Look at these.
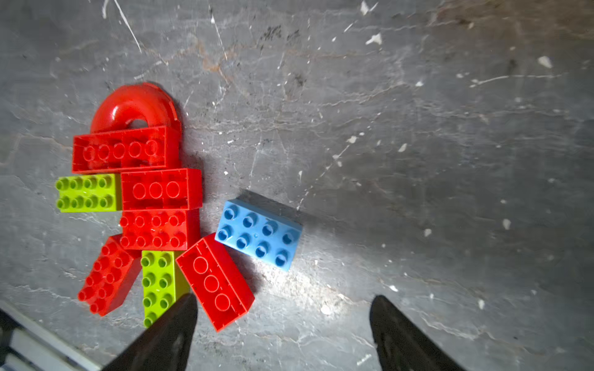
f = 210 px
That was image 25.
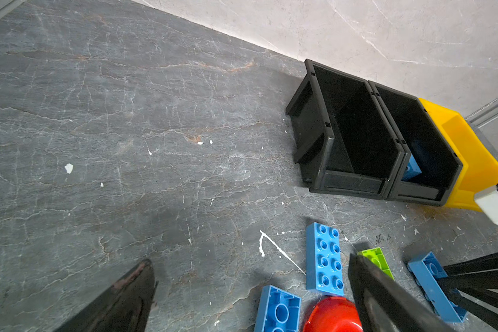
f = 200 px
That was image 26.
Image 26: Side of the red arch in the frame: right.
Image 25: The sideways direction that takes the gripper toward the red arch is left.
